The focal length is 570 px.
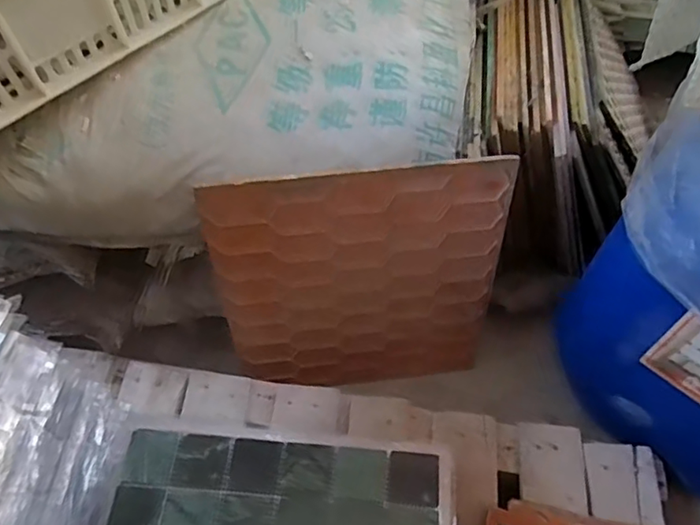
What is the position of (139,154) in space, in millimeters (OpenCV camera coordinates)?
(-229, -117, 628)

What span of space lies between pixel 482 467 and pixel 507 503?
4.9 centimetres

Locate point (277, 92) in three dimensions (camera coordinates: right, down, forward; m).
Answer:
(-0.079, -0.185, 0.622)

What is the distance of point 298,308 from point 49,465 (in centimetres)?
32.4

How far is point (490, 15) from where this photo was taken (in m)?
0.798

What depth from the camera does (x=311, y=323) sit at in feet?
2.550

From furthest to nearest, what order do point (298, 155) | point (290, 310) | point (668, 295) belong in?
point (290, 310)
point (298, 155)
point (668, 295)

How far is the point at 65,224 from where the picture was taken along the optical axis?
683mm

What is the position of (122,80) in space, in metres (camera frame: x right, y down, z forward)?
(-0.248, -0.198, 0.629)

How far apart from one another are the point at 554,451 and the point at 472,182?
368 mm

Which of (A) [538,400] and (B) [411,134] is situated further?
(A) [538,400]

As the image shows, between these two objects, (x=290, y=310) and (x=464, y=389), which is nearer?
(x=290, y=310)

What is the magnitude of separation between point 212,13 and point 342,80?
17.1 centimetres

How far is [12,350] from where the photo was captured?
522mm

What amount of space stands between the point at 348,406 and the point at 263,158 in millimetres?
352

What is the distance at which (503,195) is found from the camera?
64.2 cm

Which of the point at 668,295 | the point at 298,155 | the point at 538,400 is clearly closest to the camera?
the point at 668,295

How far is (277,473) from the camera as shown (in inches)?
22.79

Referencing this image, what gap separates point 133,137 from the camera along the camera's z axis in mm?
626

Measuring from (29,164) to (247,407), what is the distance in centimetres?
40.0

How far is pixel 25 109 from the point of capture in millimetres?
584

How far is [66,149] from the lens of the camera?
62.9 cm

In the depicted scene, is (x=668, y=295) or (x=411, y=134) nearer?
(x=668, y=295)
